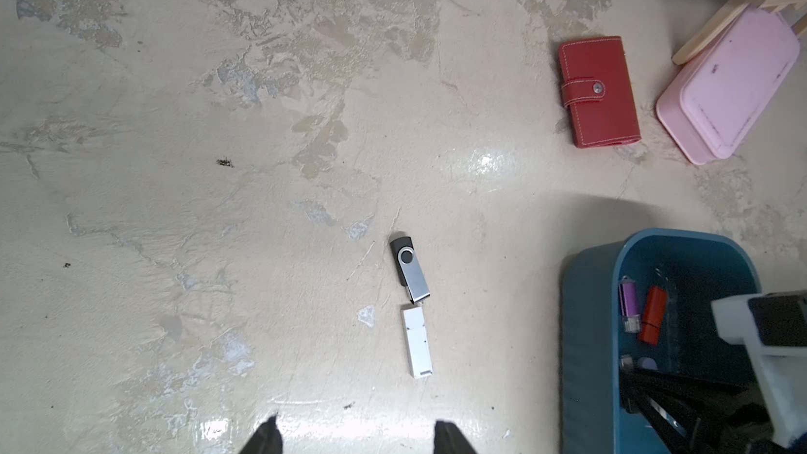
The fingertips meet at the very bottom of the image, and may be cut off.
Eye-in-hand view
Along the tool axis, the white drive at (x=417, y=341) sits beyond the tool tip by 15.7 cm.
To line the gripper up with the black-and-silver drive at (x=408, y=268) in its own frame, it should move 3.6 cm right and 4.8 cm down.
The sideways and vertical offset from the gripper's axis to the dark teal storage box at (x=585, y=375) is 18.9 cm right and 12.5 cm down.
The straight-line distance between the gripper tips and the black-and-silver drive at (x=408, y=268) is 19.4 cm.
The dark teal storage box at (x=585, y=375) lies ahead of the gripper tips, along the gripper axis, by 14.4 cm.
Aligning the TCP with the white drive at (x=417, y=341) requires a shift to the right.
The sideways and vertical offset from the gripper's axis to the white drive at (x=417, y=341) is 4.4 cm right and 10.0 cm down.
